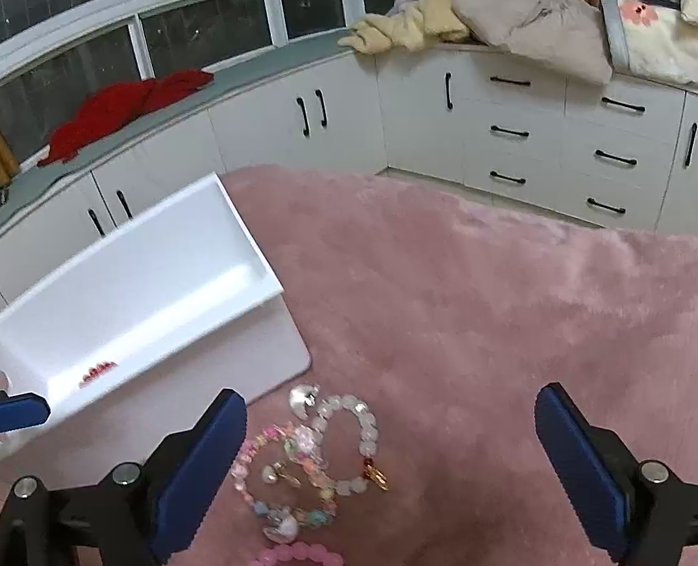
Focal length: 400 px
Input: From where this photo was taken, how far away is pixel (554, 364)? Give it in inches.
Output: roughly 9 inches
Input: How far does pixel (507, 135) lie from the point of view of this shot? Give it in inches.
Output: roughly 46 inches
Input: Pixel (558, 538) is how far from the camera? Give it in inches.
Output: roughly 6 inches
